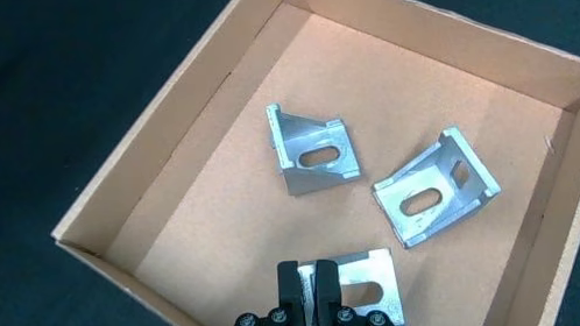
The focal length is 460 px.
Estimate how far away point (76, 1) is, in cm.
33.7
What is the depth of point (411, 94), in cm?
26.9
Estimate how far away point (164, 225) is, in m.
0.25
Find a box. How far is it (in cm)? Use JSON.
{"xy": [188, 219], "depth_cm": 24.7}
